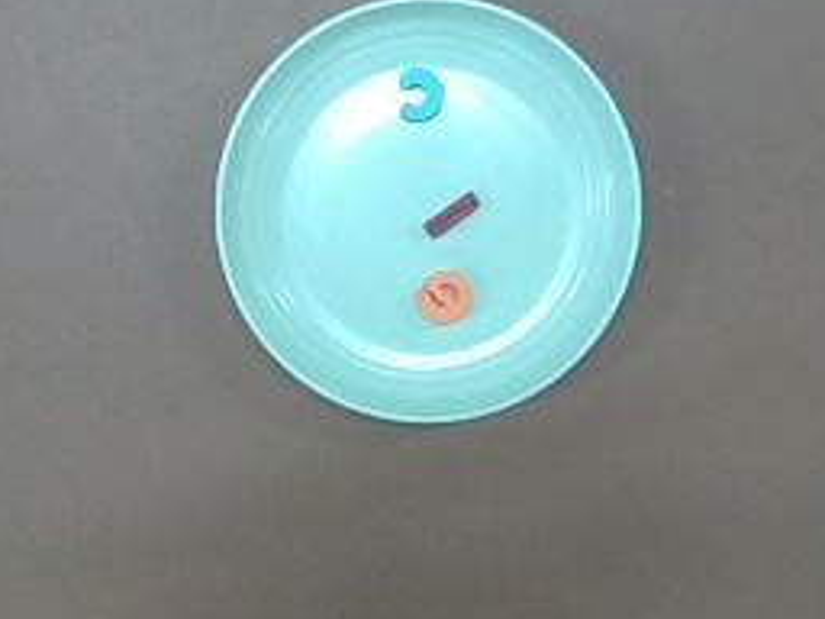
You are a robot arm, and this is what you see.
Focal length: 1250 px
**Question:** Would a 40 cm slot accommodate the green plate widthwise? Yes or no?
**Answer:** yes

**Question:** For this image, determine the depth of the green plate.
**Answer:** Estimated at 59.5 cm.

